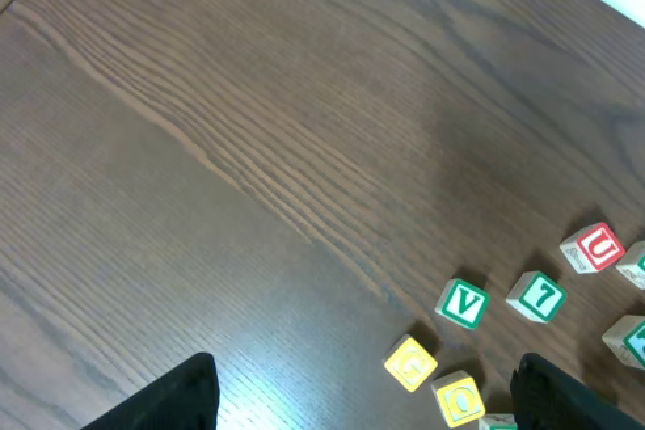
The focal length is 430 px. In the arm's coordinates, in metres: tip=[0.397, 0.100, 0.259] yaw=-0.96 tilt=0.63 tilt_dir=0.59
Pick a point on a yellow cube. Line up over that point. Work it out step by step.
Yellow cube: at (409, 363)
Where the gripper would land: (353, 325)
Gap right in the picture ≈ 0.043 m
Gap up in the picture ≈ -0.026 m
Picture right, in the arm's axes = (cos(yaw), sin(yaw)) = (cos(-0.96), sin(-0.96)) = (0.574, -0.819)
Picture up, in the arm's axes = (-sin(yaw), cos(yaw)) = (0.819, 0.574)
Move = gap right × picture right + gap up × picture up = 0.043 × (0.574, -0.819) + (-0.026) × (0.819, 0.574) = (0.003, -0.050) m
Target = tip + move = (0.397, 0.100) + (0.003, -0.050) = (0.400, 0.050) m
Length of the move = √(0.003² + (-0.050)²) = 0.050 m
Lined up already (within 0.02 m)? 0.050 ≥ 0.02, so no
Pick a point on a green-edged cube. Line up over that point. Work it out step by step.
Green-edged cube: at (538, 295)
Where the gripper would land: (353, 325)
Gap right in the picture ≈ 0.143 m
Gap up in the picture ≈ 0.026 m
Picture right, in the arm's axes = (cos(yaw), sin(yaw)) = (cos(-0.96), sin(-0.96)) = (0.574, -0.819)
Picture up, in the arm's axes = (-sin(yaw), cos(yaw)) = (0.819, 0.574)
Move = gap right × picture right + gap up × picture up = 0.143 × (0.574, -0.819) + 0.026 × (0.819, 0.574) = (0.103, -0.102) m
Target = tip + move = (0.397, 0.100) + (0.103, -0.102) = (0.500, -0.002) m
Length of the move = √(0.103² + (-0.102)²) = 0.145 m
Lined up already (within 0.02 m)? 0.145 ≥ 0.02, so no
